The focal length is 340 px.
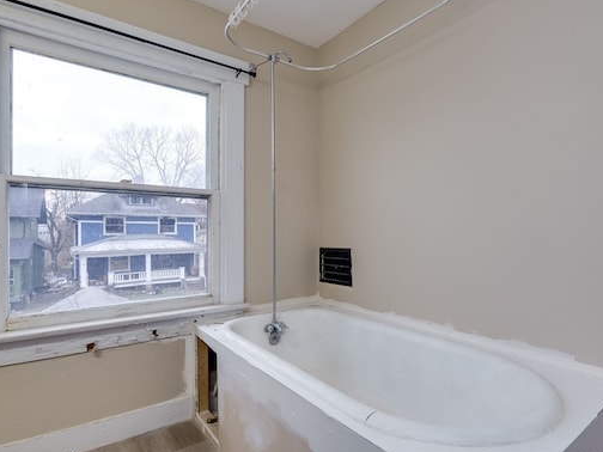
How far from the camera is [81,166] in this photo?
1.66 m

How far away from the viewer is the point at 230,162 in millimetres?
1983

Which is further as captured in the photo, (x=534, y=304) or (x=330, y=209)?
(x=330, y=209)

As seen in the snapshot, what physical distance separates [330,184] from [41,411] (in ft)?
6.10

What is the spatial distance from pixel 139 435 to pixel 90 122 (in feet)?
5.07

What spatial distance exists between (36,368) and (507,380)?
1891 millimetres

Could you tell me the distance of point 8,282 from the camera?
1.49 m

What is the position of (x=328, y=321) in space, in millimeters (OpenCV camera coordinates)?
(161, 556, 1947)

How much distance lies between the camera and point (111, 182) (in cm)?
170

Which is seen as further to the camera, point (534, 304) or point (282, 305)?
point (282, 305)

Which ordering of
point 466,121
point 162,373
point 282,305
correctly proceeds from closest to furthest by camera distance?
point 466,121 → point 162,373 → point 282,305

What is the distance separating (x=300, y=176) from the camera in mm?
2265

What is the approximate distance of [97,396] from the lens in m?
1.61

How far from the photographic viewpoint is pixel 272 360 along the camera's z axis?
1.15 m

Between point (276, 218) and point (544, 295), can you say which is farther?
point (276, 218)

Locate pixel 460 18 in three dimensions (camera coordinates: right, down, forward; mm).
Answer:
(705, -917, 1476)

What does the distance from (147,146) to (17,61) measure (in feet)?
1.92

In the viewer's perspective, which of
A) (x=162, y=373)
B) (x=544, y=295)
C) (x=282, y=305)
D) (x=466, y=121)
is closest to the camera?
(x=544, y=295)

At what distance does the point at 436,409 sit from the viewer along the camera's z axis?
1.36 meters

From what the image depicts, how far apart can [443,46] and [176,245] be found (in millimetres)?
1673

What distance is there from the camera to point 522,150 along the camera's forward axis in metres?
1.27

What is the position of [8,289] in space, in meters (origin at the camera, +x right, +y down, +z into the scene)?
(-1.23, 0.27, 1.49)

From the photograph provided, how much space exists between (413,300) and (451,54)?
1.18 m
